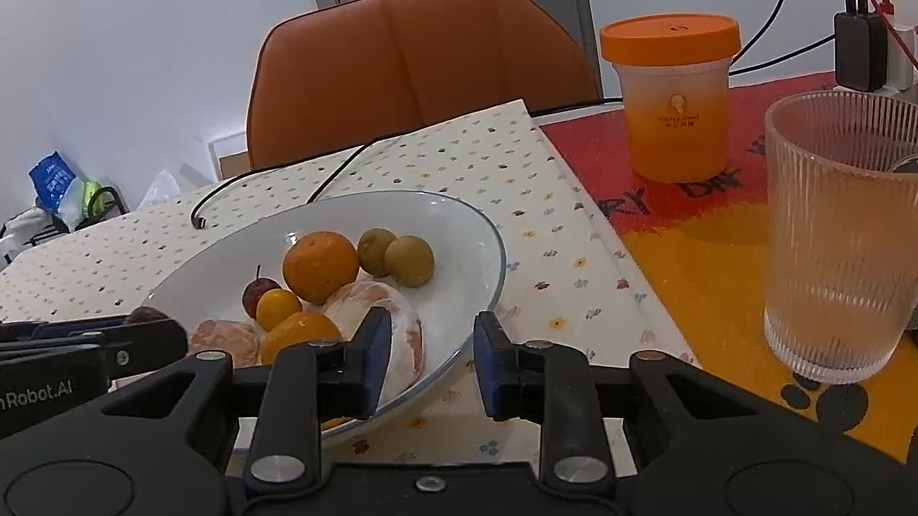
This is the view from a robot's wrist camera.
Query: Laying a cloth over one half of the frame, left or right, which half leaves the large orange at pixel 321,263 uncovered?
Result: right
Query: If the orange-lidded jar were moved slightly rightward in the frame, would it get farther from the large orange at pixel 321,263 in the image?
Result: yes
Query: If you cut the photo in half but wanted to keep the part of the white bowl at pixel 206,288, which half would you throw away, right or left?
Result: right
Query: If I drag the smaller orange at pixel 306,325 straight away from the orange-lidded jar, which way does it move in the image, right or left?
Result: left
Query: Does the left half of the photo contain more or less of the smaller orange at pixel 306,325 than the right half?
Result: more
